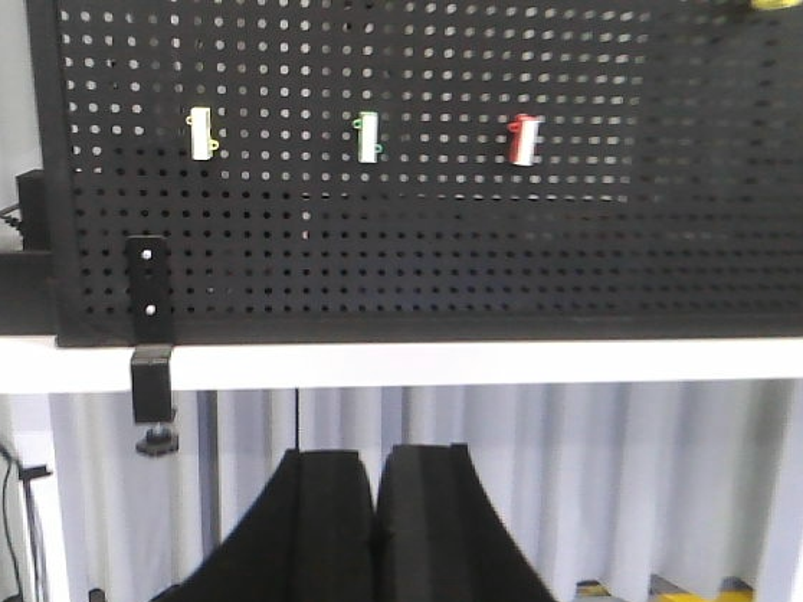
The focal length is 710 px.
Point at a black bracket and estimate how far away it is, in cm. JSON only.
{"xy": [148, 255], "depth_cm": 57.8}
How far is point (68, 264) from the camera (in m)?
0.573
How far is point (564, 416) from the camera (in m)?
1.407
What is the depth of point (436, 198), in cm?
59.8
